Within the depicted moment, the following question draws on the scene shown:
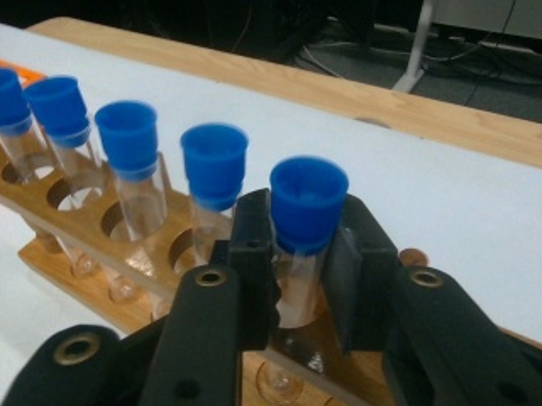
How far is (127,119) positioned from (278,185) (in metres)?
0.053

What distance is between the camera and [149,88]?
1.191ft

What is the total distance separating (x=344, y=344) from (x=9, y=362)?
18.2 centimetres

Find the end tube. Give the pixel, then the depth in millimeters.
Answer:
[305, 229], 73 millimeters

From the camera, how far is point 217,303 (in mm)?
62

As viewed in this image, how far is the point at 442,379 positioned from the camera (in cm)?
5.0

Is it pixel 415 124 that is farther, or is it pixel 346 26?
pixel 346 26

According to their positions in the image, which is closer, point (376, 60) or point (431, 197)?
point (431, 197)

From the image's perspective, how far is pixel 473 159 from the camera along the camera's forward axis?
27.3cm

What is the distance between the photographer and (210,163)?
8.5 centimetres

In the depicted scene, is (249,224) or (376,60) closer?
(249,224)

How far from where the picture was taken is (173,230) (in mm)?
121

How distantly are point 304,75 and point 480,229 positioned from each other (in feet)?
0.859

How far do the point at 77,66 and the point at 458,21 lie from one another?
57.76 inches

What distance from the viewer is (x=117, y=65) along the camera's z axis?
0.404m

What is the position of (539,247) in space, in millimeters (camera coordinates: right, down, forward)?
(156, 26, 217)

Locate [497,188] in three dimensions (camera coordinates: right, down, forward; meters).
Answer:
(0.152, -0.010, 0.251)

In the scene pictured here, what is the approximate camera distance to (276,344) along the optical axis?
8.3 cm
